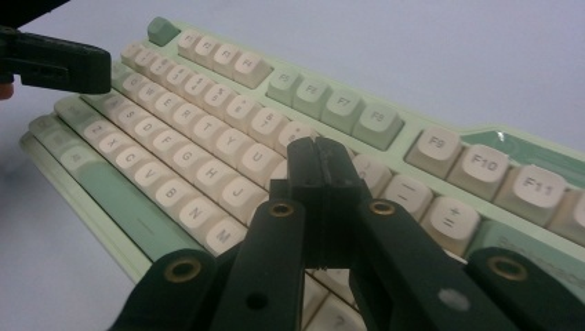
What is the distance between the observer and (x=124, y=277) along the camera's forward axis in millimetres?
155

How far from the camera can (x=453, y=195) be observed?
0.398 ft

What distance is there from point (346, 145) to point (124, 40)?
10.46 inches

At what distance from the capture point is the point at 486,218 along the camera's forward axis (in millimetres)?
114

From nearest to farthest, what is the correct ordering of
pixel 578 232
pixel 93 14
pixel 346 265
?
pixel 346 265
pixel 578 232
pixel 93 14

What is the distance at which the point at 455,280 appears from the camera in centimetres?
5.0

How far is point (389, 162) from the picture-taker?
0.136 metres

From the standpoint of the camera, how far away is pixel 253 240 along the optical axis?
0.203ft

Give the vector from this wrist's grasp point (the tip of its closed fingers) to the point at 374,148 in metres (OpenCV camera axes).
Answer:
(0.030, -0.015, 0.030)

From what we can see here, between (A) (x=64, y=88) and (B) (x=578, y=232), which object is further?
(A) (x=64, y=88)

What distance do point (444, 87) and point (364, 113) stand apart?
0.089 meters

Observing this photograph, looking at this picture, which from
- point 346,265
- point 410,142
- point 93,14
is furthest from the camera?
point 93,14

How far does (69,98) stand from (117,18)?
0.169 metres

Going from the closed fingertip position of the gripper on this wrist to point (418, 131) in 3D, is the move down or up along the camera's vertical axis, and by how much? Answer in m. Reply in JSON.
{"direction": "up", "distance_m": 0.022}

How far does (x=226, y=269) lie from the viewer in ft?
0.198

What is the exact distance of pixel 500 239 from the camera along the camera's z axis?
0.342 ft

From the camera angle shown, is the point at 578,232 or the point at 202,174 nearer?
the point at 578,232

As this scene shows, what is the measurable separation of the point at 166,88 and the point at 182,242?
0.104 m

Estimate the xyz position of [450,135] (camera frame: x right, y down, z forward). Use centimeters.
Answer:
(6.6, -1.2, 12.5)

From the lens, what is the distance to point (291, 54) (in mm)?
239

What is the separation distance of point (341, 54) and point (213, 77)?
101 mm

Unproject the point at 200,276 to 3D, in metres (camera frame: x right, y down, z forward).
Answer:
(-0.017, 0.020, 0.055)

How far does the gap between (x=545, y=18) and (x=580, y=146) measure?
0.382 feet

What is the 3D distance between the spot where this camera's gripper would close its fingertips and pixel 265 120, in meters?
0.055

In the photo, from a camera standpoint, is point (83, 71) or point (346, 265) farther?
point (83, 71)

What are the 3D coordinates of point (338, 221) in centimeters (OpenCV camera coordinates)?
(1.2, 1.4, 7.7)

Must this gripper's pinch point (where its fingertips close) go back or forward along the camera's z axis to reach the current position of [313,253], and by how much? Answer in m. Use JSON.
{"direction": "back", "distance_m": 0.033}
